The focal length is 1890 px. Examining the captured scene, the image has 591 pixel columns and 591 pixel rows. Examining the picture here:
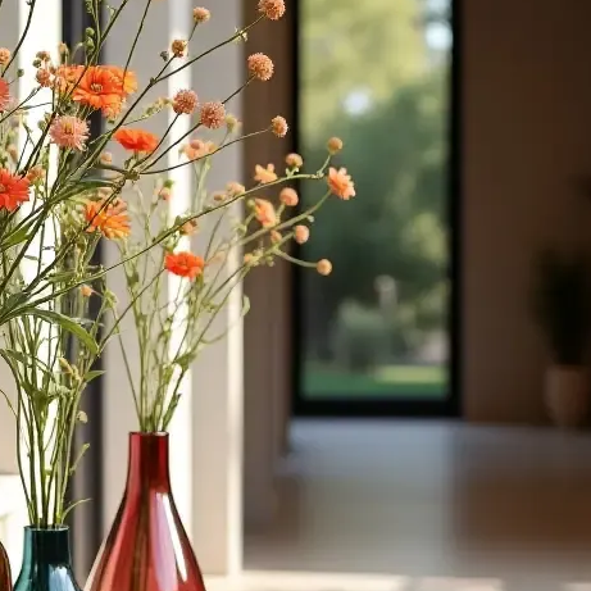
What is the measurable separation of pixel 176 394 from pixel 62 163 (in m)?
0.57

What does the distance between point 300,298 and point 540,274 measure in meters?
1.96

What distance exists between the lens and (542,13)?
46.1 ft

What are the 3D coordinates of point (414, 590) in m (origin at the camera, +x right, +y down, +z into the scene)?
(0.38, 0.94, 5.96)

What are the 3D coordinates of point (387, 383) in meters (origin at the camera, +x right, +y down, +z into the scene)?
(0.70, 0.67, 14.35)

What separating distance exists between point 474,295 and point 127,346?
940cm

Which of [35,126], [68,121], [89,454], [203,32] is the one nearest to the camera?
[68,121]

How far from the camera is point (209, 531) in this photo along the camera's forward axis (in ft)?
20.4

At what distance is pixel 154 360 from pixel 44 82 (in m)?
0.78

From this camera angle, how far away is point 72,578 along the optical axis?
8.79 feet

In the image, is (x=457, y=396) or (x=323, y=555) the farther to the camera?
(x=457, y=396)

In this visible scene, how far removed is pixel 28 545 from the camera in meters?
2.65

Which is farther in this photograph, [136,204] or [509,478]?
[509,478]

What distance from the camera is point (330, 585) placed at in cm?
605

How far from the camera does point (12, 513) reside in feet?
11.3

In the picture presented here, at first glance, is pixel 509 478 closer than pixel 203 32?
No

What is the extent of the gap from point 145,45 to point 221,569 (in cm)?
208

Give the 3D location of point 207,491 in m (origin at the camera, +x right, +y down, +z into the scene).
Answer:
(-0.29, 0.65, 6.25)

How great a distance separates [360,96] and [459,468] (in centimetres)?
472

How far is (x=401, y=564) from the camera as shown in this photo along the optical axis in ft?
21.5

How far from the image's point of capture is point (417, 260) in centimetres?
1426

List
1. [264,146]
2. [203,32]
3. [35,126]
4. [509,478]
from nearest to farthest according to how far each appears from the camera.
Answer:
[35,126]
[203,32]
[264,146]
[509,478]

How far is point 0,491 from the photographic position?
131 inches
